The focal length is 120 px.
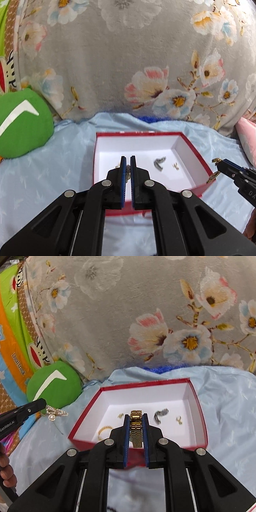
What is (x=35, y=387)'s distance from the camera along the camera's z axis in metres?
0.549

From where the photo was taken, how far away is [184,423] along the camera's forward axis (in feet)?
1.046

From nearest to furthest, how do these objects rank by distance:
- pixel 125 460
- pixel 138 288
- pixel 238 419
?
pixel 125 460
pixel 238 419
pixel 138 288

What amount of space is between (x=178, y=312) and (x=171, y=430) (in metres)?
0.398

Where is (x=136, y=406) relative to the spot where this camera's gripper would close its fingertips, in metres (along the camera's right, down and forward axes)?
(0.021, 0.043, 0.320)

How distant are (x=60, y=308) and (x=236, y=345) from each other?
2.622ft

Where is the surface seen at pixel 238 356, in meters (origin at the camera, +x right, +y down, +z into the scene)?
(0.483, -0.126, 0.362)

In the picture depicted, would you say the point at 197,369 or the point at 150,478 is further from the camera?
the point at 197,369

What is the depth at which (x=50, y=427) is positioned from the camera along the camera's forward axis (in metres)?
0.461

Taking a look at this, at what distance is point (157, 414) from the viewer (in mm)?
377

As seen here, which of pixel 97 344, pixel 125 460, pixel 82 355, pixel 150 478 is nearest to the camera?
pixel 125 460

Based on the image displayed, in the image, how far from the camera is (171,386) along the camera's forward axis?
38.8 cm

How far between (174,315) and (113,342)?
279 millimetres

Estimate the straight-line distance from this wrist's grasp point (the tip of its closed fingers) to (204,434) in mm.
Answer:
163

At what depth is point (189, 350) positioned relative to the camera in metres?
0.447

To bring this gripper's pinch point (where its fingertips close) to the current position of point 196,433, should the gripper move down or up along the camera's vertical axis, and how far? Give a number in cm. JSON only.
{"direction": "down", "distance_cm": 9.1}

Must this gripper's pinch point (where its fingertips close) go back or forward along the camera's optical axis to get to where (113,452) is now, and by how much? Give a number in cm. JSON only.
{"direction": "back", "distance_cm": 6.0}

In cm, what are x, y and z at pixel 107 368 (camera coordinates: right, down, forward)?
(-10.6, -8.1, 62.2)

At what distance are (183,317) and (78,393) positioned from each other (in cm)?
63.1

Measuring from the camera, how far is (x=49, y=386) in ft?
1.878

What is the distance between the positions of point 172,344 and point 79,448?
48.7 centimetres

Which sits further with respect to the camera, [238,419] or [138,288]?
[138,288]

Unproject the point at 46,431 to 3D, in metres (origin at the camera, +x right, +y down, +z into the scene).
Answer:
(-0.384, 0.214, 0.440)

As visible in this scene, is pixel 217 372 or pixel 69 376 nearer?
pixel 217 372

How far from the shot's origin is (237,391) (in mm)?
298

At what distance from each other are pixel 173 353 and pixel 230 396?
0.949 ft

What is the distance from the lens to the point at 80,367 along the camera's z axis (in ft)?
2.145
